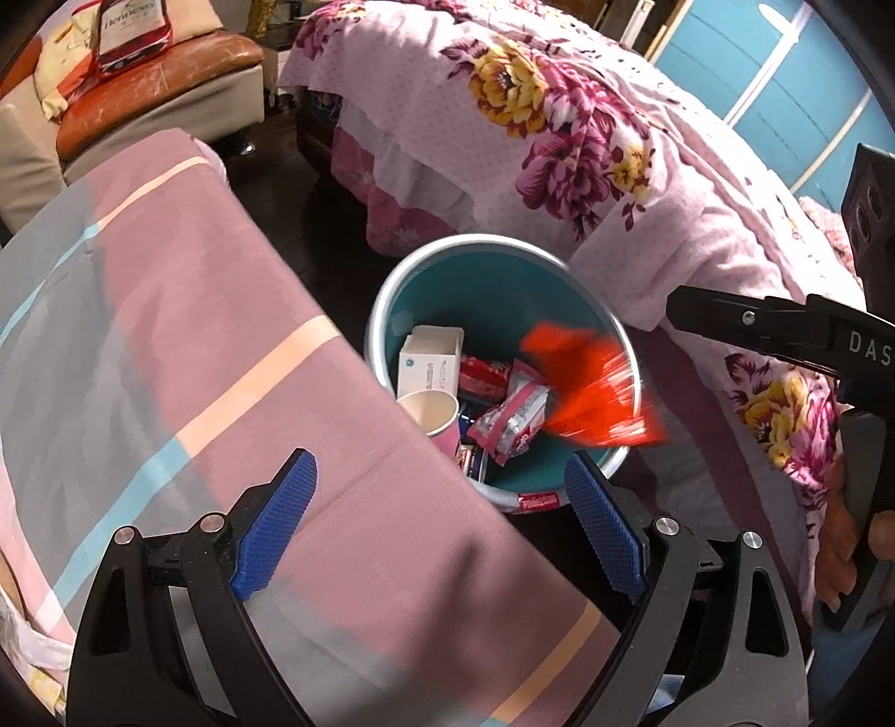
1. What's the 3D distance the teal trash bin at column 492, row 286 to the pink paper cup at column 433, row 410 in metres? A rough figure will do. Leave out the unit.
0.14
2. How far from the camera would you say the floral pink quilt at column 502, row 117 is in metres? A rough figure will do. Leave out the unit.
0.30
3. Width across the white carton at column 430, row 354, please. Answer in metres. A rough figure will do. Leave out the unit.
0.07
